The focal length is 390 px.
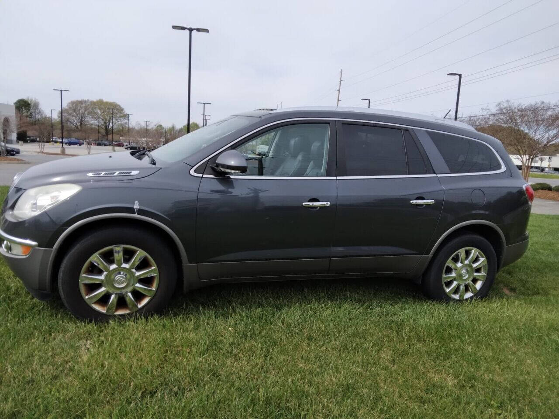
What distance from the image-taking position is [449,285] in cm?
382

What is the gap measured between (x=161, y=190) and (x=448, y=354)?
244 cm

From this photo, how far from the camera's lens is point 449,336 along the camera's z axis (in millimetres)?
3104

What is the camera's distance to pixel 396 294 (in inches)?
157

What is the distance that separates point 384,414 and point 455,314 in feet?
5.10

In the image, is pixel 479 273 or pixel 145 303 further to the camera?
pixel 479 273

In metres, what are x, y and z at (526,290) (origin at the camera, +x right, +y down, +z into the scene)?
(2.79, 0.92, 4.45)

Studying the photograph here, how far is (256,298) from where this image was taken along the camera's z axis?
11.7 ft

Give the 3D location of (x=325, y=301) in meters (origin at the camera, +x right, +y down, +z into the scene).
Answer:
(0.42, 0.84, 3.60)

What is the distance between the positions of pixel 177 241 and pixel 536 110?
23.9m

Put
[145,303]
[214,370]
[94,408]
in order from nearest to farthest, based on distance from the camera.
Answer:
[94,408], [214,370], [145,303]

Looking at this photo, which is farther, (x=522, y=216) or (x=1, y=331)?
(x=522, y=216)

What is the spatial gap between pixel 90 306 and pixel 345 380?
1.90 meters

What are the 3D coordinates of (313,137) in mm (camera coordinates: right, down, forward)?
(299, -631, 3441)

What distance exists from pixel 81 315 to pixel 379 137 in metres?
2.85

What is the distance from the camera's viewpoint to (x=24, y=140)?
70125 millimetres

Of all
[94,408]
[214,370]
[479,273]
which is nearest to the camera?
[94,408]

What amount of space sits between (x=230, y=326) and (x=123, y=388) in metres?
0.93

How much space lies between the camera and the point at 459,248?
374 centimetres

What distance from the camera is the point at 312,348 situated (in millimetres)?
2822

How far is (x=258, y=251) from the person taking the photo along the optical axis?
3199 millimetres

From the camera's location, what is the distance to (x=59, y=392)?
221 centimetres

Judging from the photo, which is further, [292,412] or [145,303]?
[145,303]
